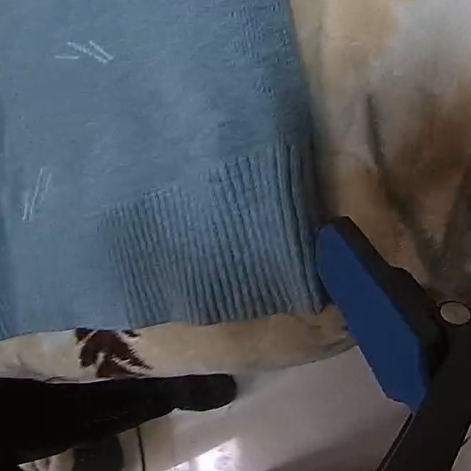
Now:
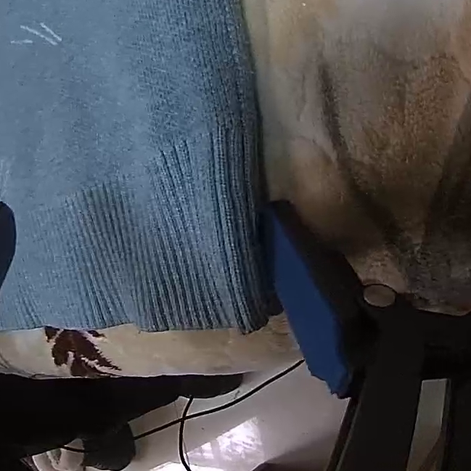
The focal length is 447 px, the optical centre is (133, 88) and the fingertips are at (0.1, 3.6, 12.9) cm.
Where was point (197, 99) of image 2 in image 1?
[263, 118]
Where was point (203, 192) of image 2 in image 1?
[267, 199]
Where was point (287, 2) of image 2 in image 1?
[342, 40]
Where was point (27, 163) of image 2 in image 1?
[74, 171]
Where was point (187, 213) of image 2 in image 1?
[247, 218]
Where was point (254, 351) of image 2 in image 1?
[288, 346]
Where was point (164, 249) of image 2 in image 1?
[222, 251]
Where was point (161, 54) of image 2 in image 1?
[229, 77]
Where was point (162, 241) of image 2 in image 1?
[220, 244]
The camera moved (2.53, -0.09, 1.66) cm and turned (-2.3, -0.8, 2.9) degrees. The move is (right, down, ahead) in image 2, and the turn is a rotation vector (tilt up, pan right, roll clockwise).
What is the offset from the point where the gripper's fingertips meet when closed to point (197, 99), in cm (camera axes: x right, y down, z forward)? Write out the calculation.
Match in image 1: (263, 118)
Lens distortion: small
With the camera's turn undone = (263, 118) rotated by (2.3, 0.8, -2.9) degrees = (270, 93)
Parallax in x = 270 − 197 = 73 px
Pixels from centre = 270 − 133 = 137 px
Depth = (focal length × move right − pixels from centre × move ahead) ÷ parallax = (447 × 2.53 − 137 × 1.66) ÷ 73 = (1130.91 − 227.42) ÷ 73 = 903.49 ÷ 73 = 12.4 cm
Right of the camera = (x − centre x) × depth ÷ focal length = (197 − 133) × 12.4 ÷ 447 = 1.8 cm
Down from the camera = (y − centre y) × depth ÷ focal length = (99 − 88) × 12.4 ÷ 447 = 0.3 cm
From the fingertips = (right, down, depth) − fingertips = (1.8, 0.3, 12.4) − (0.1, 3.6, 12.9) = (1.7, -3.3, -0.5) cm
If I closed now, would that point be between the fingertips? no
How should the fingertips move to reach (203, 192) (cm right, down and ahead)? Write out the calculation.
Match in image 1: (267, 199)
Lens distortion: too large to triangulate
Depth by eye ≈ 11.5 cm
Right of the camera ≈ 1.9 cm
Down from the camera ≈ 2.8 cm
From the fingertips = (right, down, depth) − fingertips = (1.9, 2.8, 11.5) − (0.1, 3.6, 12.9) = (1.8, -0.8, -1.4) cm
If I closed now, would that point be between the fingertips? maybe
